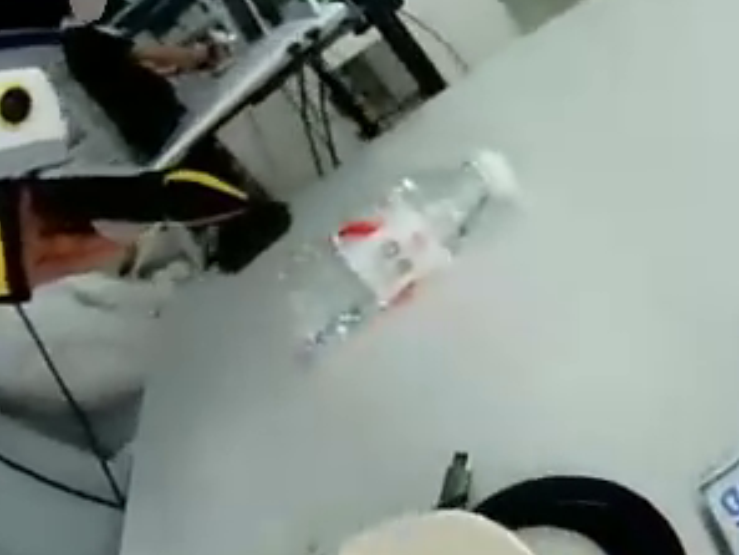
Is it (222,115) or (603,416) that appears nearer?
(603,416)

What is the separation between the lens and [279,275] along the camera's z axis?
0.475m

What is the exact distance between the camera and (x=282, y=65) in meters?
0.497

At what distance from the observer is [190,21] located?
409.3cm

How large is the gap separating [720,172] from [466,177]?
0.156 meters

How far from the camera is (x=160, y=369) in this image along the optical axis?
489 millimetres

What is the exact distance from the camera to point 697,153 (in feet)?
0.877

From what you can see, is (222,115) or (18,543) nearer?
(18,543)

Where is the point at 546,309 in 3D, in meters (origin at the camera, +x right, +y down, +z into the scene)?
(0.090, 0.014, 0.258)

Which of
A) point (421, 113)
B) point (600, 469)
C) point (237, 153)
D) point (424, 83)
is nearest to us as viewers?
point (600, 469)

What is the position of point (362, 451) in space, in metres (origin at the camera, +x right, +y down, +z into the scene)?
(-0.002, 0.088, 0.259)

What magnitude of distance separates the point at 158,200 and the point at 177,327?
304 millimetres

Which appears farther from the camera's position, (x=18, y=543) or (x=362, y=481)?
(x=18, y=543)

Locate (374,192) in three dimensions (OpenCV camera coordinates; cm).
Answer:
(0.6, -7.8, 48.1)

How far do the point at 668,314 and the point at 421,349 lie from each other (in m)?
0.136

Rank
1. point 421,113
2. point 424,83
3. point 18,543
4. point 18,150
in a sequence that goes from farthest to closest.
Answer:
point 424,83, point 421,113, point 18,543, point 18,150

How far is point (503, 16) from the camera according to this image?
177.7 cm

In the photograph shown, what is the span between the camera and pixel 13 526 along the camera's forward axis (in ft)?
0.932

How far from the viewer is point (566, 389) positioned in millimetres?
217

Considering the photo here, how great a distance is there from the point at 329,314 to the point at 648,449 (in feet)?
0.695

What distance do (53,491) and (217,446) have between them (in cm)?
14.4

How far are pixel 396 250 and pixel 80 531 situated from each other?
306 mm

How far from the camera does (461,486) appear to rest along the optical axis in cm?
18.9
